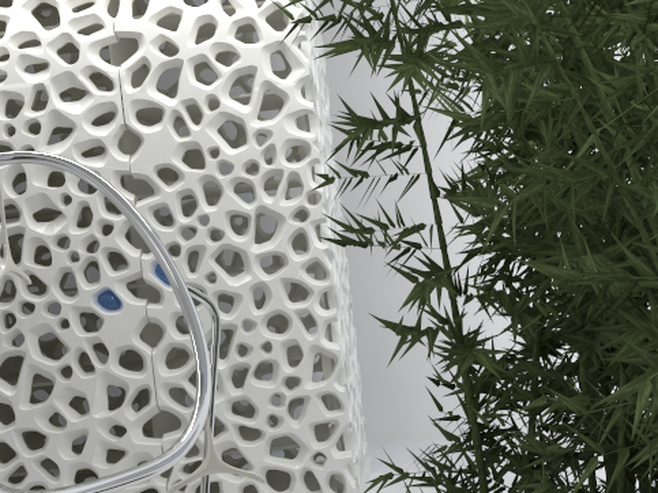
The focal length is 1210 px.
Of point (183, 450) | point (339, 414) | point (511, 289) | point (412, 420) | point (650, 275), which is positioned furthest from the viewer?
point (412, 420)

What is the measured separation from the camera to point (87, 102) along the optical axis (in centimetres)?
646

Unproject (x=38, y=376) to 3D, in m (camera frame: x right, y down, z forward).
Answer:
(-1.69, 0.76, 7.12)

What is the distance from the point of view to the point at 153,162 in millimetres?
6423

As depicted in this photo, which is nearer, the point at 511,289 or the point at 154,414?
the point at 511,289

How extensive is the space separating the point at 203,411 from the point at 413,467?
10.5 ft

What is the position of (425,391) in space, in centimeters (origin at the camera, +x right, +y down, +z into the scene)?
(69, 104, 859)

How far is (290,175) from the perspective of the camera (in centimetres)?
639

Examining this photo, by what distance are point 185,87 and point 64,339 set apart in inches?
58.4

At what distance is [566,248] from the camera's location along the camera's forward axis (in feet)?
8.74

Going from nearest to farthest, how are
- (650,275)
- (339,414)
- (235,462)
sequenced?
(650,275) < (339,414) < (235,462)

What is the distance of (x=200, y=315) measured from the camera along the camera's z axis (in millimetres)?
6419

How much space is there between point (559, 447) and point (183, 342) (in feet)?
11.8

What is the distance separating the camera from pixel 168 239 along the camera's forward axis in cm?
642

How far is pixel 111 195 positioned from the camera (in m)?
5.51

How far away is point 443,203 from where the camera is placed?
8.56 meters

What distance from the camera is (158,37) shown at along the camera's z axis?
6.42 m

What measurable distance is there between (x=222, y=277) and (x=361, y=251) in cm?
235

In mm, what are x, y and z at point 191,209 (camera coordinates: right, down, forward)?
(-853, -232, 7566)

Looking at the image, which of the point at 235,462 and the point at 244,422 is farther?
the point at 235,462

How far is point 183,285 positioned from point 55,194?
62.7 inches

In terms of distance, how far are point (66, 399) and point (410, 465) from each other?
232 cm

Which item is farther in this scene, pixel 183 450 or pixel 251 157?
pixel 251 157
